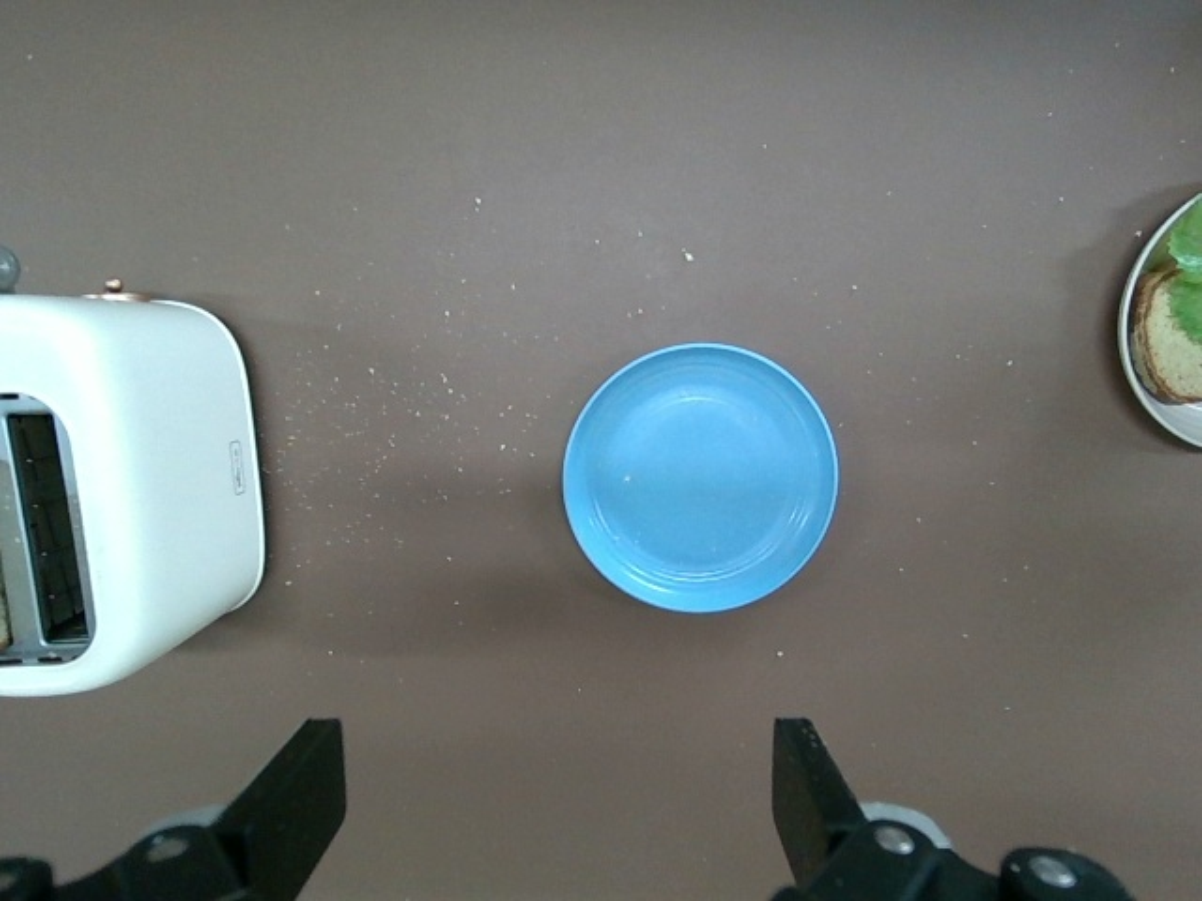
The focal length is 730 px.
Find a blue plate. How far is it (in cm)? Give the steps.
Position in the image: (699, 464)
Opposite edges: (564, 477), (836, 477)
Apparent size = 836 - 564 = 272 px
Physical size ≈ 19.7 cm
Distance from the camera = focal length × physical size / apparent size = 730 × 19.7 / 272 = 52.9 cm
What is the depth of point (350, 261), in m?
0.522
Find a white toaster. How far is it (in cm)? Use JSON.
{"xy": [132, 496], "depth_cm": 39.4}
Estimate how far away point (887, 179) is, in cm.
51.4
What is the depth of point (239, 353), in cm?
51.7
